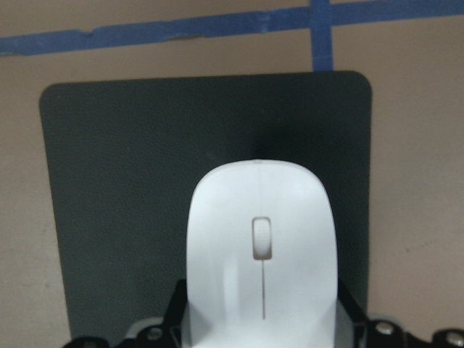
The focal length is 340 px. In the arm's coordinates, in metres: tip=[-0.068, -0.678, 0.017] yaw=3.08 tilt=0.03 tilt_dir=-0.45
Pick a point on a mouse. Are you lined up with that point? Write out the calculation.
Mouse: pixel (262, 242)
Going straight down, the gripper lands at: (258, 295)
Error right in the picture: about 0.001 m
Error up in the picture: about 0.031 m
Picture right, in the arm's axes = (cos(yaw), sin(yaw)) = (cos(3.08), sin(3.08)) = (-0.998, 0.062)
Picture up, in the arm's axes = (-sin(yaw), cos(yaw)) = (-0.062, -0.998)
Move = error right * picture right + error up * picture up = 0.001 * (-0.998, 0.062) + 0.031 * (-0.062, -0.998) = (-0.003, -0.031) m
New position = tip + move = (-0.068, -0.678) + (-0.003, -0.031) = (-0.071, -0.709) m
Length of the move = sqrt((-0.003)^2 + (-0.031)^2) = 0.031 m
Lined up (within 0.02 m)? 0.031 >= 0.02, so no
